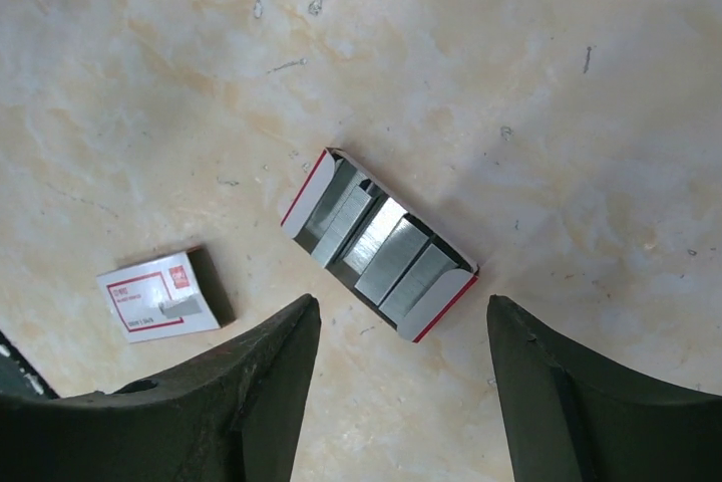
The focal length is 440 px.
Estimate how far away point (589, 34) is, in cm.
12.5
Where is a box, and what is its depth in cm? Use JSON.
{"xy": [163, 293], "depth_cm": 20.3}
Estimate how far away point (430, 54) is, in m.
0.14
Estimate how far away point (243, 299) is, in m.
0.20
